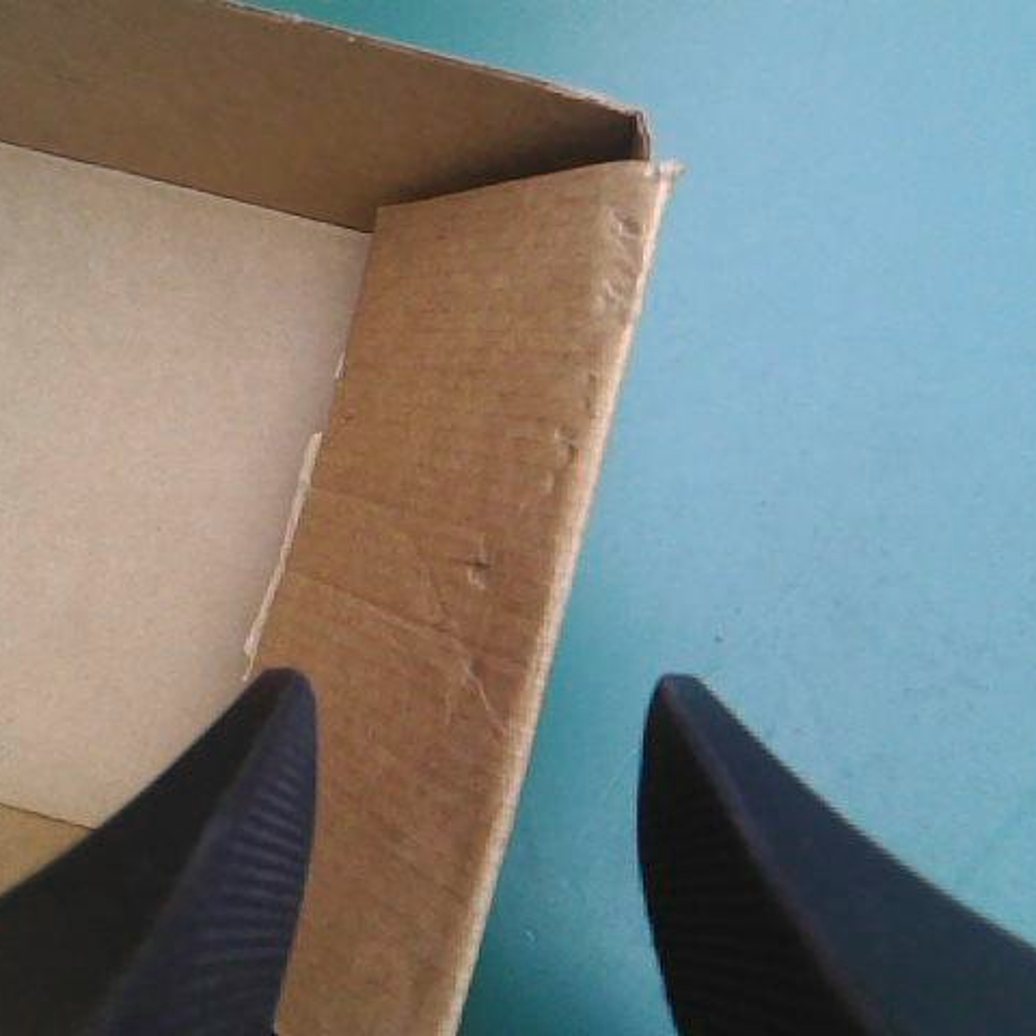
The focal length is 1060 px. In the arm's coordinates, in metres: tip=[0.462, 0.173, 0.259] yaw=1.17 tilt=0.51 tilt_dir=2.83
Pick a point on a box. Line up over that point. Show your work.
Box: pixel (96, 475)
Spot straight below the gripper: (487, 714)
Error right in the picture ≈ -0.111 m
Error up in the picture ≈ 0.053 m
Picture right, in the arm's axes = (cos(yaw), sin(yaw)) = (cos(1.17), sin(1.17)) = (0.390, 0.921)
Picture up, in the arm's axes = (-sin(yaw), cos(yaw)) = (-0.921, 0.390)
Move = error right * picture right + error up * picture up = -0.111 * (0.390, 0.921) + 0.053 * (-0.921, 0.390) = (-0.092, -0.082) m
Goal = tip + move = (0.462, 0.173) + (-0.092, -0.082) = (0.370, 0.091) m
Distance to move = sqrt((-0.092)^2 + (-0.082)^2) = 0.123 m
Lined up already (within 0.02 m)? 0.123 >= 0.02, so no
